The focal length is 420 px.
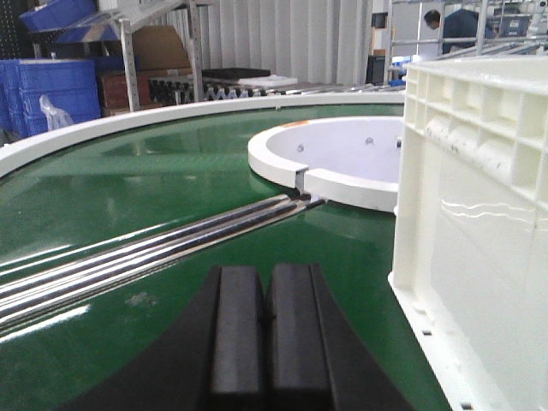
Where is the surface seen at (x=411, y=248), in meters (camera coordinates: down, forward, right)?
(0.061, 0.419, 0.145)

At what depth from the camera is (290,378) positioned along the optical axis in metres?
0.079

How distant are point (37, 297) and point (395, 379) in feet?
1.188

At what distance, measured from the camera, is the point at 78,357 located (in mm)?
359

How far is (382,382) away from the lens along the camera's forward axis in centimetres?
7.6

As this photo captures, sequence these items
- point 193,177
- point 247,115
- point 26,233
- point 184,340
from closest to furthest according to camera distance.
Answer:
1. point 184,340
2. point 26,233
3. point 193,177
4. point 247,115

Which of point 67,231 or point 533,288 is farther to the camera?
point 67,231

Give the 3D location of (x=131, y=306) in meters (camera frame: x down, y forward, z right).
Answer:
(0.120, 0.425, -0.132)

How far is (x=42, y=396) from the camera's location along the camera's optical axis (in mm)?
320

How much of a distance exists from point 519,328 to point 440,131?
0.160 meters

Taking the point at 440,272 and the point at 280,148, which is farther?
the point at 280,148

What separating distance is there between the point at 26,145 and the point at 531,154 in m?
0.985

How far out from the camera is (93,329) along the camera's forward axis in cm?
39.5

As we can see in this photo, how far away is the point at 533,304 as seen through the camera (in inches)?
9.31

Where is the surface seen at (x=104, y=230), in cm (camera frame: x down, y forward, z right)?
(6.2, 59.8, -22.4)

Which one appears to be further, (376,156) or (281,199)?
(376,156)

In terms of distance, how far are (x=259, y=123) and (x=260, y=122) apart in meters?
0.032

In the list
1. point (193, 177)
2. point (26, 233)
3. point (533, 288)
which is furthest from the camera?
point (193, 177)

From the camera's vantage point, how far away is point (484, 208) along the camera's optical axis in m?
0.286

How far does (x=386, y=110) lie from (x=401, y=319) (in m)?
1.146

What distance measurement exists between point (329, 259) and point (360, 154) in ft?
2.118

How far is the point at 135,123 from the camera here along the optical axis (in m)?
1.276

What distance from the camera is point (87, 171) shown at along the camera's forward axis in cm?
87.3
